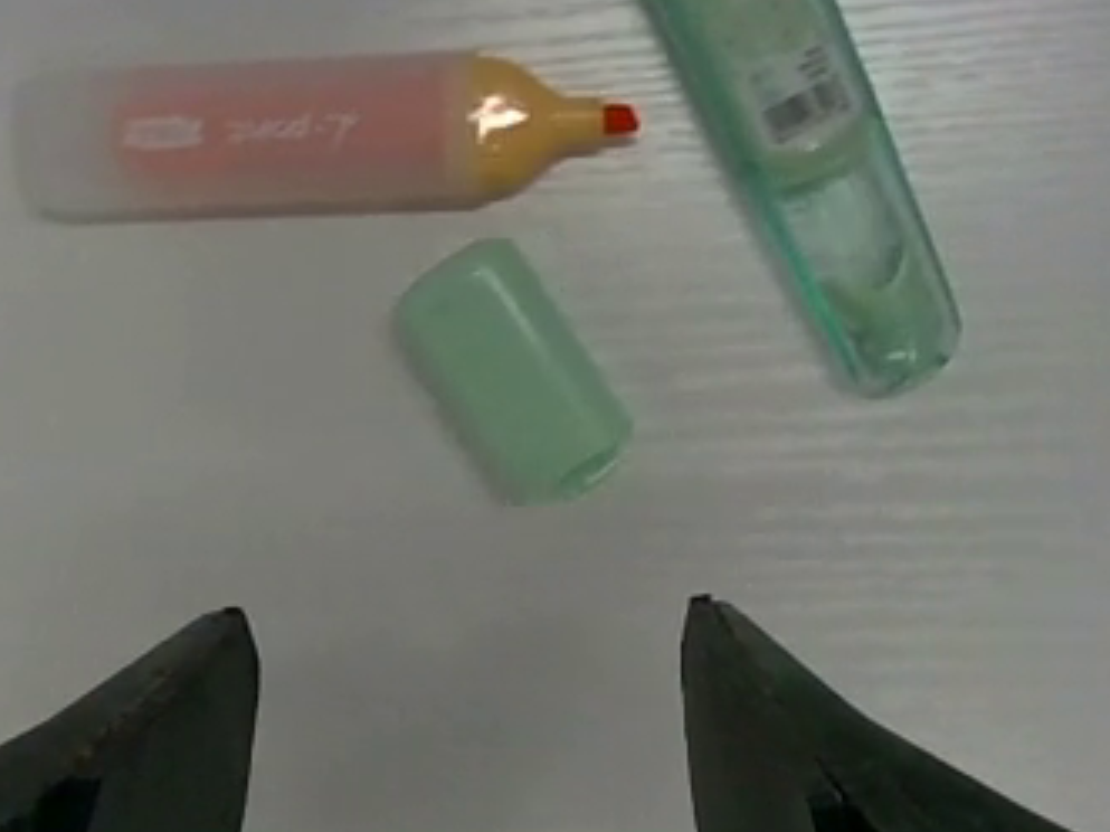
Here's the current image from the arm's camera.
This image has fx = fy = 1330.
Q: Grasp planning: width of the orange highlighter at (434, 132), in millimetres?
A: 25 millimeters
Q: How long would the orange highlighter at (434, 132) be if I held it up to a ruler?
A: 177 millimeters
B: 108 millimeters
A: B
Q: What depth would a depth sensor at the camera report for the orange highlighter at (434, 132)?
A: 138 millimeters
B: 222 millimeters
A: B
